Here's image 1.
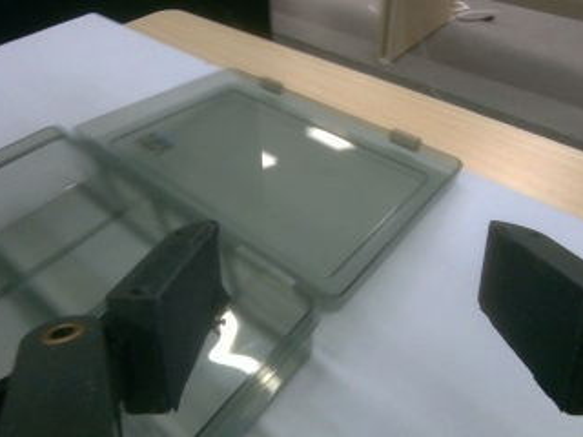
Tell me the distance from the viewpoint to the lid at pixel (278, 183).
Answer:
about 248 millimetres
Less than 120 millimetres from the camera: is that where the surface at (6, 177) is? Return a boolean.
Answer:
false
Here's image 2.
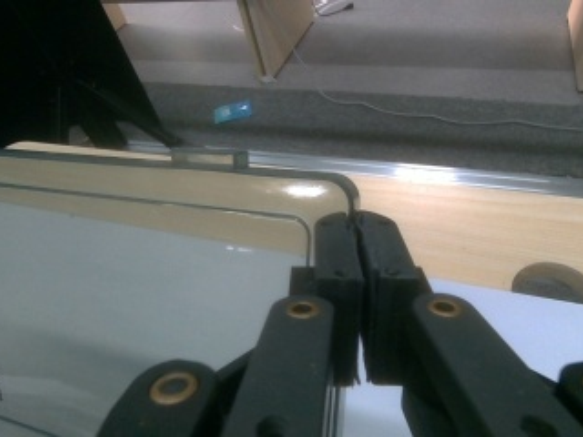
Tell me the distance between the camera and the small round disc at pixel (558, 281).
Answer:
about 227 millimetres
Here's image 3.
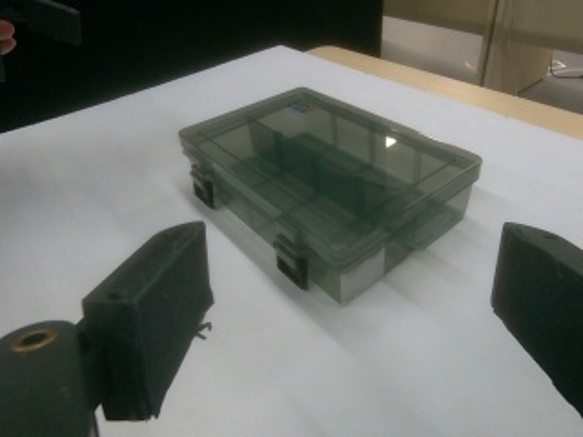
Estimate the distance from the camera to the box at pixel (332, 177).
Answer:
about 301 millimetres
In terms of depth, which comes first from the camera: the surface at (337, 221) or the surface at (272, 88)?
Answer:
the surface at (337, 221)
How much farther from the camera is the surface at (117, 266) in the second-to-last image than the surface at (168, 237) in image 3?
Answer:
100 millimetres
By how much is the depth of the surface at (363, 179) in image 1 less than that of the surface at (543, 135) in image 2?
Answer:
882 millimetres
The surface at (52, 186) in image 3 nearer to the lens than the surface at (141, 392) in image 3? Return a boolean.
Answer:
false
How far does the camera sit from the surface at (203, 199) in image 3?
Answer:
about 337 millimetres
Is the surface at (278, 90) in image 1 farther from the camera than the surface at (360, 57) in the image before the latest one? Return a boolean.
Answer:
false
